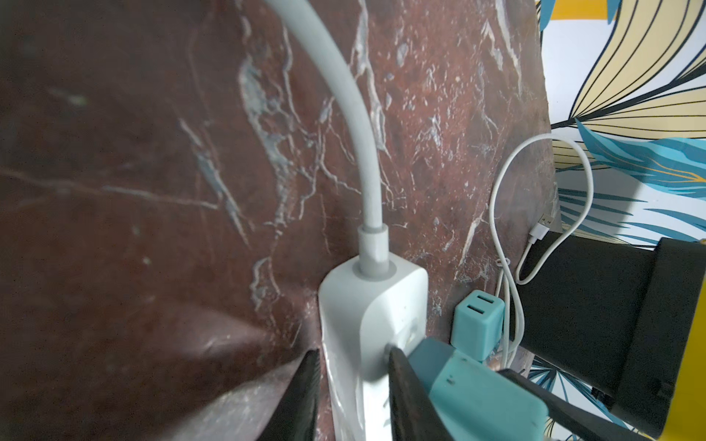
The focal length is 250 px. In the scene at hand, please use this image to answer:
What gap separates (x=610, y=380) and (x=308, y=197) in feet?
1.098

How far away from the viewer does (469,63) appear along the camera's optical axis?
13.6 centimetres

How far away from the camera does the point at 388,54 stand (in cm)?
9.6

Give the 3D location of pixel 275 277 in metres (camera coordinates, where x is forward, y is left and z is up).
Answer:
(0.084, 0.026, -0.018)

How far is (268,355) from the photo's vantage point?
89mm

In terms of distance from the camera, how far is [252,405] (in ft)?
0.292

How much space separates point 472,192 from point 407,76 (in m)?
0.098

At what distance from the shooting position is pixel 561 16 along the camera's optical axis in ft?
0.693

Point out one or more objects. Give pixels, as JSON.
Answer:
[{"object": "loose white cable", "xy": [541, 229]}]

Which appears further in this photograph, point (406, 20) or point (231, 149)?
point (406, 20)

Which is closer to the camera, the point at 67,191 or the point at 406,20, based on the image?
the point at 67,191

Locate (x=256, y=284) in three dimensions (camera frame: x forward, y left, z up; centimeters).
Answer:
(8.0, 3.1, -2.0)

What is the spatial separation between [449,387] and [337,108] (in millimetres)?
101

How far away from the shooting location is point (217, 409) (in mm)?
80

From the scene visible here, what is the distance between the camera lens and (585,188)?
1.342 feet

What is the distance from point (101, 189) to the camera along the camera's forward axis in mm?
52

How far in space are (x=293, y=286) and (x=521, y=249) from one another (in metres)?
0.308

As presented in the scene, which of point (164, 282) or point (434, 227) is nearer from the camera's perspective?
point (164, 282)
